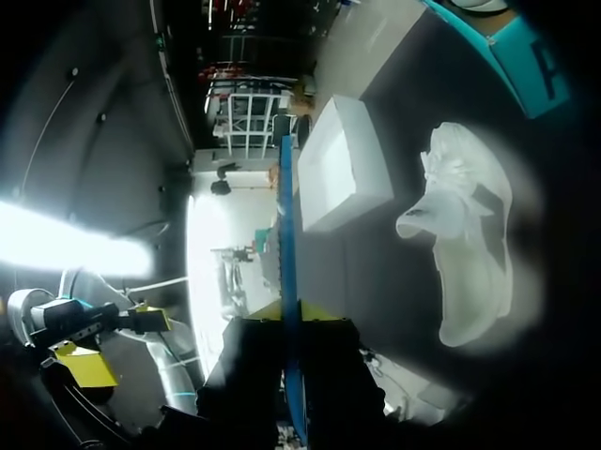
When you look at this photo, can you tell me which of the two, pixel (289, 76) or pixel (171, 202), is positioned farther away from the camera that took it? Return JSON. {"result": "pixel (171, 202)"}
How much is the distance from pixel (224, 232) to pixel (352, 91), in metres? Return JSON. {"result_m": 3.94}
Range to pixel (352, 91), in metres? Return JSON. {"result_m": 1.73}
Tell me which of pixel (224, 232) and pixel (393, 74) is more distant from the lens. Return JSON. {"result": "pixel (224, 232)"}
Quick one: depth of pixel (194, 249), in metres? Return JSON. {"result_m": 4.33}
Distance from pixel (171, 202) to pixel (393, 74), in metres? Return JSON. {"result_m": 5.27}
